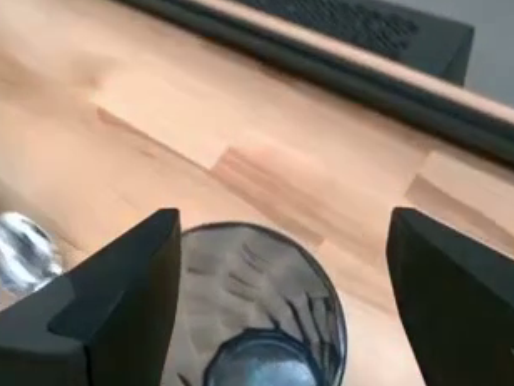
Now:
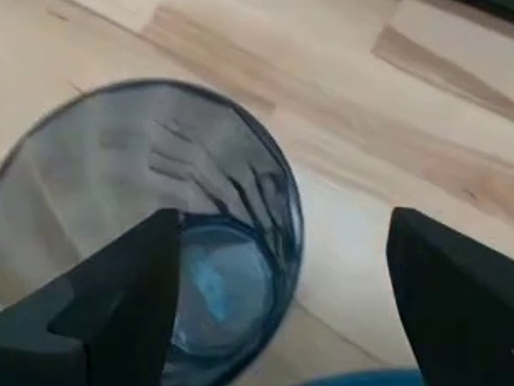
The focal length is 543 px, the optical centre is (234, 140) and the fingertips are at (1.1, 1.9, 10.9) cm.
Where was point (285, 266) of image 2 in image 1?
[329, 377]
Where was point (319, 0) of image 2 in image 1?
[360, 151]
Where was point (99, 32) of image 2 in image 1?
[177, 168]
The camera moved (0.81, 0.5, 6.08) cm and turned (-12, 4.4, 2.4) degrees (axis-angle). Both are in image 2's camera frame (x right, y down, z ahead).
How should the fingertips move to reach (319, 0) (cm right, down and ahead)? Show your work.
Match in image 1: (360, 151)
Lens distortion: small
Without the rotation = (360, 151) rotated by (12, -4.4, -2.4) degrees = (316, 32)
Disparity in y = 32 - 0 = 32 px
Pixels from centre = 32 - 140 = -108 px
Depth = (focal length * move down - pixels from centre * move ahead) / disparity = (543 * 0.5 - (-108) * 6.08) / 32 = (271.5 - (-656.64)) / 32 = 928.14 / 32 = 29.0 cm
Right of the camera = (x - centre x) * depth / focal length = (319 - 234) * 29.0 / 543 = 4.5 cm
Down from the camera = (y - centre y) * depth / focal length = (0 - 140) * 29.0 / 543 = -7.5 cm
From the fingertips = (right, down, depth) - fingertips = (4.5, -7.5, 29.0) - (1.1, 1.9, 10.9) = (3.4, -9.4, 18.1) cm
If I closed now, would that point be between the fingertips? no
